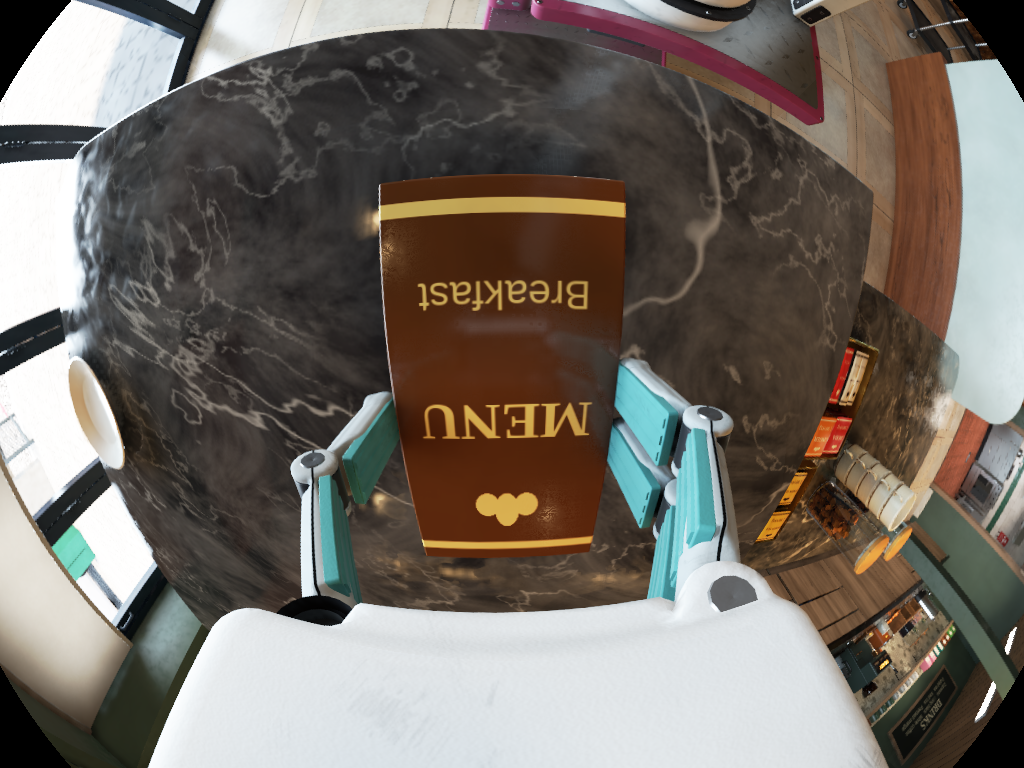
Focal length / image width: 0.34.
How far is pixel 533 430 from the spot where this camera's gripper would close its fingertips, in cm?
1.2

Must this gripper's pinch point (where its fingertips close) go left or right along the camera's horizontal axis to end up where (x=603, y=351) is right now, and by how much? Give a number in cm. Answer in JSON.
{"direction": "right", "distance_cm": 3.5}

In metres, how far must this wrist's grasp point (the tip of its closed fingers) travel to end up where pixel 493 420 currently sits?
0.006

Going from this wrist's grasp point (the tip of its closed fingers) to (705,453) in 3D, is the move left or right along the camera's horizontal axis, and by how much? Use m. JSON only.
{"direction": "right", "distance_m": 0.046}

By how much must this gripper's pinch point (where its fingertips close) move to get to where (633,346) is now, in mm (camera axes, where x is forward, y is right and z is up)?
(41, 64, 35)

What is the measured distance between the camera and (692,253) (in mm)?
152

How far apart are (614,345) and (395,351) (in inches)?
3.10

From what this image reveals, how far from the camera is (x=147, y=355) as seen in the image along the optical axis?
159 mm

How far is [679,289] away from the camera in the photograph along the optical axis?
159mm

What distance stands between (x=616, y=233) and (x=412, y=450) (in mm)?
112

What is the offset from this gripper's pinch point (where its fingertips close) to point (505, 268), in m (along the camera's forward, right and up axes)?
(-0.017, 0.000, 0.054)

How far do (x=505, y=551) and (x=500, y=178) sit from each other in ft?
0.53

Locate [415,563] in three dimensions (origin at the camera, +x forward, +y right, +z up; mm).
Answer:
(229, -71, -131)

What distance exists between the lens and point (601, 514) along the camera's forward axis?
0.21 m

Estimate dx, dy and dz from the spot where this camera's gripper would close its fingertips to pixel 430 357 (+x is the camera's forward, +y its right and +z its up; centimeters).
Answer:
(-0.7, -2.6, 2.5)

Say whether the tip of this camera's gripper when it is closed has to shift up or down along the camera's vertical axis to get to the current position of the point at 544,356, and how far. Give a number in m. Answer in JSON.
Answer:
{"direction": "up", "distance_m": 0.025}

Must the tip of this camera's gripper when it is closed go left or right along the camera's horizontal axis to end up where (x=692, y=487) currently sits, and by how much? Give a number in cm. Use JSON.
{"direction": "right", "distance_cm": 3.9}

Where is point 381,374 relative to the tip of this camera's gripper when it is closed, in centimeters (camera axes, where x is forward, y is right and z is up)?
(4.2, -6.4, 2.1)

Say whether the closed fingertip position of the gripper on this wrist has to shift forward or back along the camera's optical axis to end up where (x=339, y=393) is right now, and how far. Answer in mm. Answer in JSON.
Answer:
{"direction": "forward", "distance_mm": 46}

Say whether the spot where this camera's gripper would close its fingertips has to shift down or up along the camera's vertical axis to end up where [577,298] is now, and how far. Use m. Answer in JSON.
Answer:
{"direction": "up", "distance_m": 0.045}
